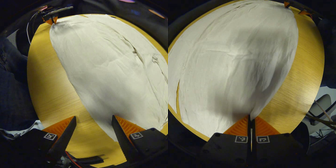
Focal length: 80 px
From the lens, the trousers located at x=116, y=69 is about 6.1 inches away.
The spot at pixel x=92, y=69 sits 6.3 inches from the camera.
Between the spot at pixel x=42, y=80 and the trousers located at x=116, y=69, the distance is 7.1 inches.
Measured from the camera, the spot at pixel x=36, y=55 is 7.2 inches away.
